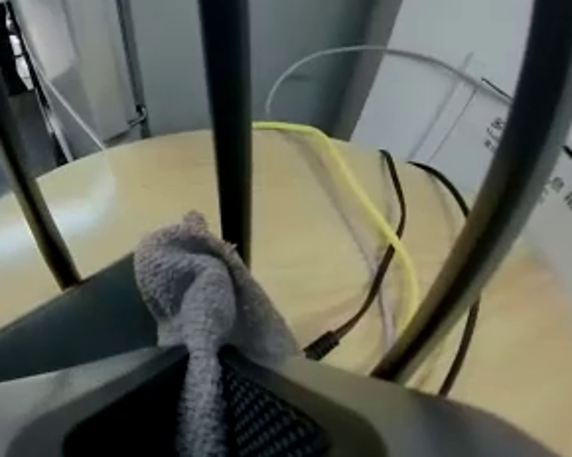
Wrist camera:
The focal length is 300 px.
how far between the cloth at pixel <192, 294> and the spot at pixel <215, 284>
0.9 cm
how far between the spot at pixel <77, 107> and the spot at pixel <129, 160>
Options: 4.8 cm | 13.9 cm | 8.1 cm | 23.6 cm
13.9 cm
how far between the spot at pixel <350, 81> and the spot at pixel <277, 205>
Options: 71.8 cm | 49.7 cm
49.7 cm
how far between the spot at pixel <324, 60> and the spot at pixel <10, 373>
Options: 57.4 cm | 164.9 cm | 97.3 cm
57.4 cm
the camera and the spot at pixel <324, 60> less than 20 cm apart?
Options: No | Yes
No
